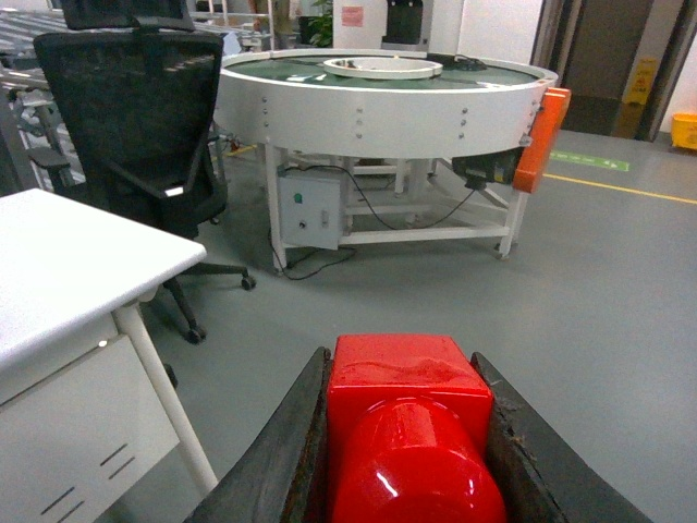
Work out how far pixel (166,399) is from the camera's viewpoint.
0.816 m
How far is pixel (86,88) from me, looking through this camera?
1.147 m
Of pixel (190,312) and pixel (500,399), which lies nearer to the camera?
pixel (500,399)
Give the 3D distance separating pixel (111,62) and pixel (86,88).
0.095 m
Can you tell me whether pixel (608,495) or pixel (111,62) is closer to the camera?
pixel (608,495)
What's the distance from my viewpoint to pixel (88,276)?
0.610 m
